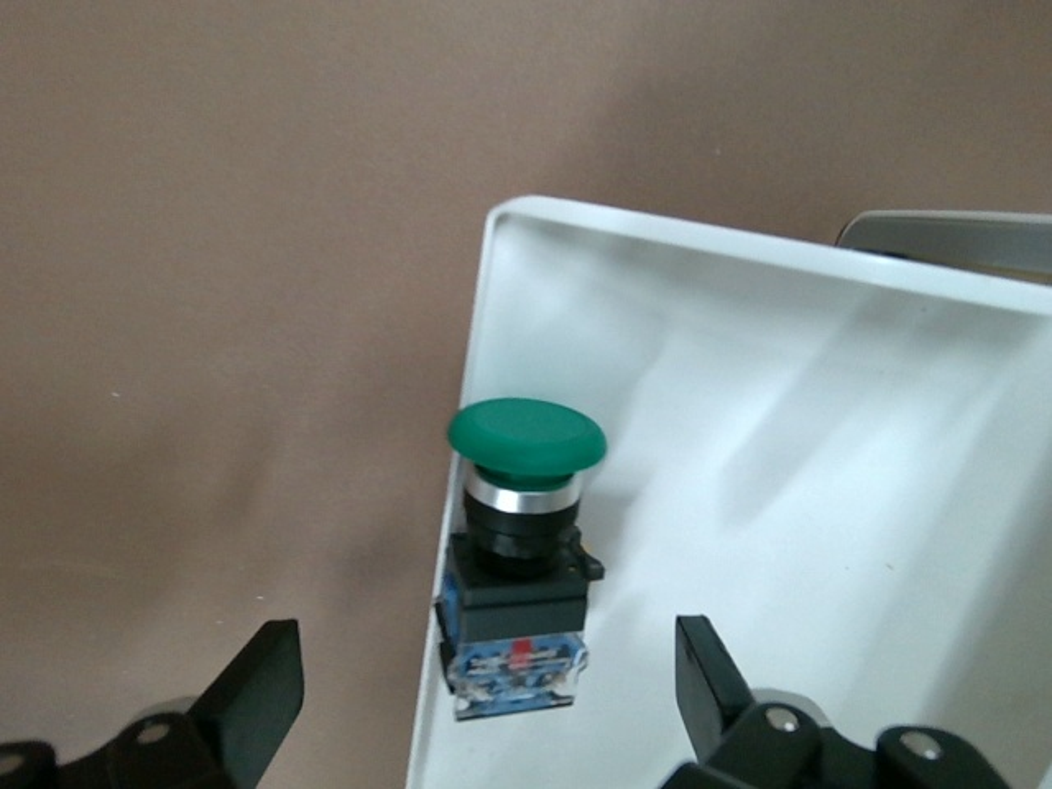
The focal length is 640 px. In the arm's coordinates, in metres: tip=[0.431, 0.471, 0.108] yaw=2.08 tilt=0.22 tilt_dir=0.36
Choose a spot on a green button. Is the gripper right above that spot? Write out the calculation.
Green button: at (521, 553)
Where the gripper would land: (495, 564)
Gap right in the image ≈ 0.008 m
Gap up in the image ≈ 0.004 m
Image right, in the arm's axes = (cos(yaw), sin(yaw)) = (cos(2.08), sin(2.08)) = (-0.487, 0.873)
Image up, in the arm's axes = (-sin(yaw), cos(yaw)) = (-0.873, -0.487)
Move = gap right · image right + gap up · image up = 0.008 · (-0.487, 0.873) + 0.004 · (-0.873, -0.487) = (-0.007, 0.005) m
Target = tip + move = (0.431, 0.471) + (-0.007, 0.005) = (0.424, 0.476) m
Distance to move = √((-0.007)² + 0.005²) = 0.009 m
Lined up (within 0.02 m)? 0.009 < 0.02, so yes
